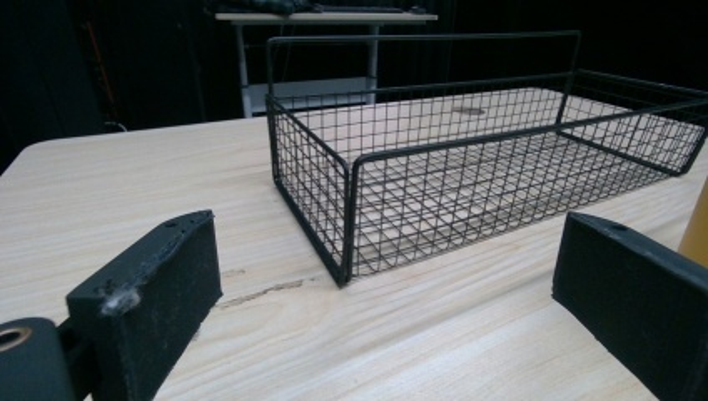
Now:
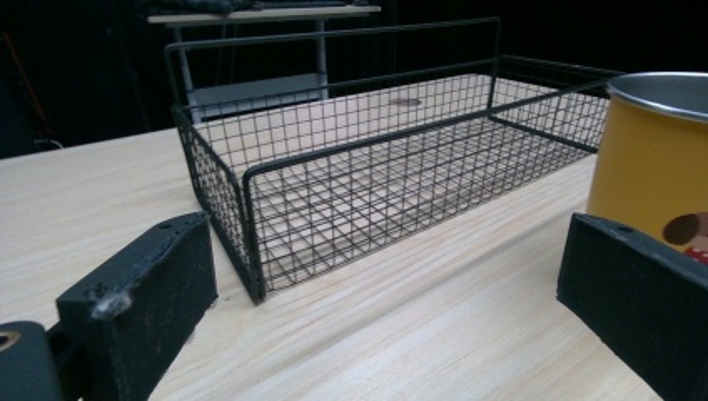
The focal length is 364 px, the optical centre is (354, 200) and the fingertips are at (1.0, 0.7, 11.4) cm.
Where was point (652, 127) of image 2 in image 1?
out of view
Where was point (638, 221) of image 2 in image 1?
out of view
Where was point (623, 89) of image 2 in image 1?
out of view
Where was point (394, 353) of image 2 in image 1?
[479, 348]
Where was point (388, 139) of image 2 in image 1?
[466, 143]
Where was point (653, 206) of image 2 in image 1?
out of view
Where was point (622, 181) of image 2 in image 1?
out of view
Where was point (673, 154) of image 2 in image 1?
out of view
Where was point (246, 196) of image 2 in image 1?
[353, 181]
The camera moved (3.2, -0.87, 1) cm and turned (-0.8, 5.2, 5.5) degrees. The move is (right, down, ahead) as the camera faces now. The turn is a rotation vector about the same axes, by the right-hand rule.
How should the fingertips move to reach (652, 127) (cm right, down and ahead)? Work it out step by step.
Same point in image 1: out of view, so can't triangulate
Estimated depth ≈ 13.2 cm
Right of the camera = (x - centre x) * depth / focal length = (652 - 354) * 13.2 / 364 = 10.8 cm
Down from the camera = (y - centre y) * depth / focal length = (127 - 200) * 13.2 / 364 = -2.6 cm
From the fingertips = (right, down, depth) - fingertips = (10.8, -2.6, 13.2) - (1.0, 0.7, 11.4) = (9.8, -3.3, 1.8) cm
Between the fingers? no
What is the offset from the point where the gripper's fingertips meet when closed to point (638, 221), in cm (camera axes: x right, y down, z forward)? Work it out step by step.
Same point in image 1: out of view, so can't triangulate
Estimated depth ≈ 14.7 cm
Right of the camera = (x - centre x) * depth / focal length = (638 - 354) * 14.7 / 364 = 11.5 cm
Down from the camera = (y - centre y) * depth / focal length = (221 - 200) * 14.7 / 364 = 0.8 cm
From the fingertips = (right, down, depth) - fingertips = (11.5, 0.8, 14.7) - (1.0, 0.7, 11.4) = (10.5, 0.1, 3.3) cm
Between the fingers? no
